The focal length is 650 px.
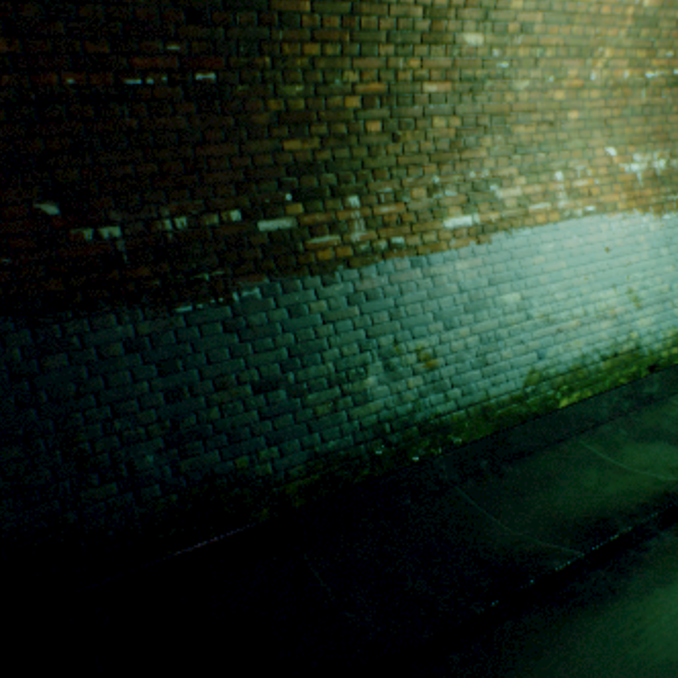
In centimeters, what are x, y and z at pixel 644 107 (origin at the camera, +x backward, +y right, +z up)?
(-638, 320, 242)

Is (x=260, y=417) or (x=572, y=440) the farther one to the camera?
(x=572, y=440)

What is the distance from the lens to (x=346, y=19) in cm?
478

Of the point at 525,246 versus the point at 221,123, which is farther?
the point at 525,246

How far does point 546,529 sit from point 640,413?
81.4 inches

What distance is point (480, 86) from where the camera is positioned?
18.0ft

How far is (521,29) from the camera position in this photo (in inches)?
215

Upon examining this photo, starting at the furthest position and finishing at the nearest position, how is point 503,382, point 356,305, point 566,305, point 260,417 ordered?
point 566,305 > point 503,382 > point 356,305 > point 260,417

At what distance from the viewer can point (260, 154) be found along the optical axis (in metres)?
4.80

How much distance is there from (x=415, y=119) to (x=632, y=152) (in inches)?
103

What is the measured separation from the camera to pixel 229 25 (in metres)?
4.48

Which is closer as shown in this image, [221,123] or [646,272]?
[221,123]

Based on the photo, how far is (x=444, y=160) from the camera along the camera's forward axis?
5433 millimetres

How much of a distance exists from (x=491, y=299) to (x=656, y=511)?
2.23m

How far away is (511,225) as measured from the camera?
5.67m

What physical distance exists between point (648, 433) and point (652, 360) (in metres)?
1.10

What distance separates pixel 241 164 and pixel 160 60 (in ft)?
2.65

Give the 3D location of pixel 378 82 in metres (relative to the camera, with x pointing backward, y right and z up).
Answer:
(-5.08, 0.34, 2.00)

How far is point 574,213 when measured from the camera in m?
5.98

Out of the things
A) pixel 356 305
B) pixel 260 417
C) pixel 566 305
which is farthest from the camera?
pixel 566 305

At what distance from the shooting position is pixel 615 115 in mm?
6225

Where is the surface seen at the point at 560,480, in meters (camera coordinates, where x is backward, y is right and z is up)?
(-4.83, 1.72, -1.09)

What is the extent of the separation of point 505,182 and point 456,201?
22.9 inches
